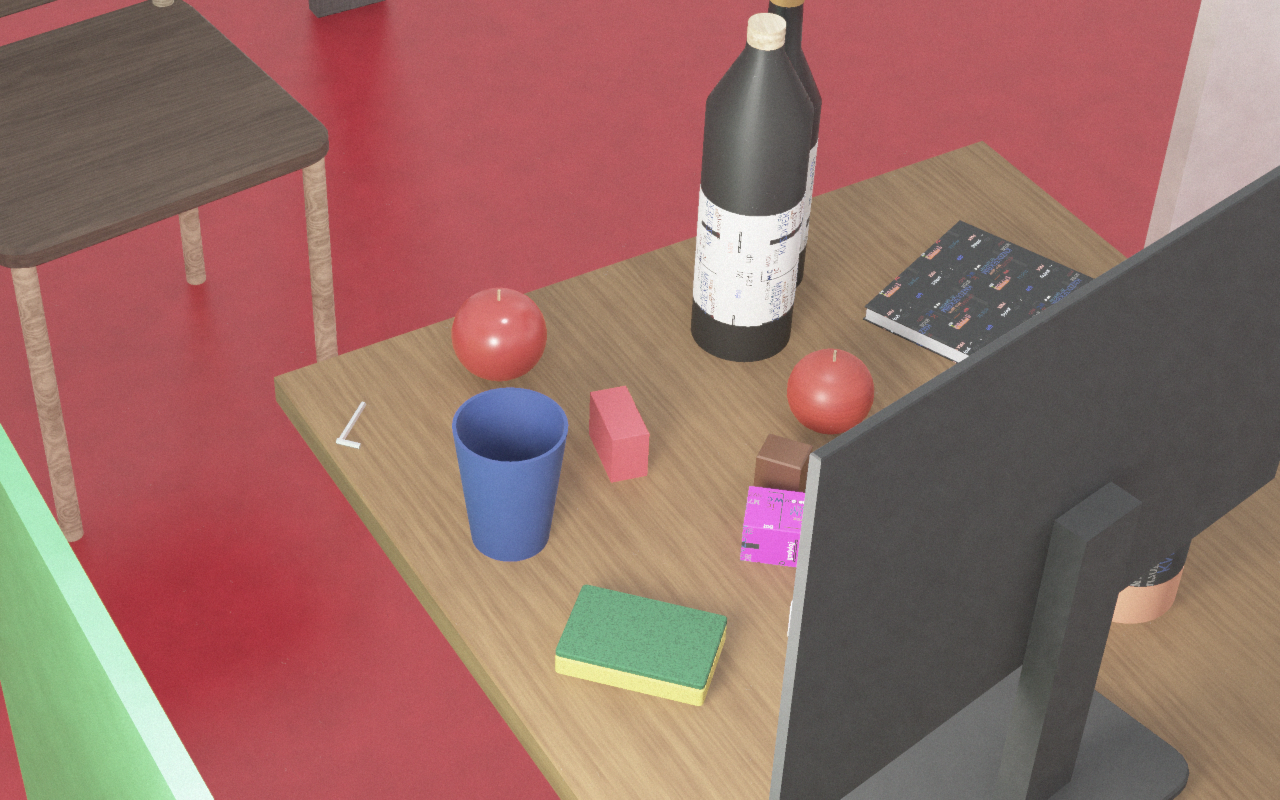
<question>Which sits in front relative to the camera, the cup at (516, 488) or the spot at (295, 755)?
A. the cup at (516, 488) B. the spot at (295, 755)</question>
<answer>A.</answer>
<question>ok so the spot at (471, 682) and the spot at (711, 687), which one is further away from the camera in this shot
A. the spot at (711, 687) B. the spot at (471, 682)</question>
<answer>B.</answer>
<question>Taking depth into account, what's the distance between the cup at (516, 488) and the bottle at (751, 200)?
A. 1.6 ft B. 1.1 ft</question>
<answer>B.</answer>
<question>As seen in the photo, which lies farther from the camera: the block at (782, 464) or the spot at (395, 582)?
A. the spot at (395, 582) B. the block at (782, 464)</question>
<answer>A.</answer>
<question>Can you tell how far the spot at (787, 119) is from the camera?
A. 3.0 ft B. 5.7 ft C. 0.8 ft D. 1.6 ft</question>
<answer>B.</answer>
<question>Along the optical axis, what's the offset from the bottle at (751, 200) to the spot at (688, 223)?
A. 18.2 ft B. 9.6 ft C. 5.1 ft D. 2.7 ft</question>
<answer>C.</answer>
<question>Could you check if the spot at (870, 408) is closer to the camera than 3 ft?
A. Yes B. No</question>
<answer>B.</answer>
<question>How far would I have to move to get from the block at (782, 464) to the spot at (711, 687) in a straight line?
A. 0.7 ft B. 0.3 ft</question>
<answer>A.</answer>
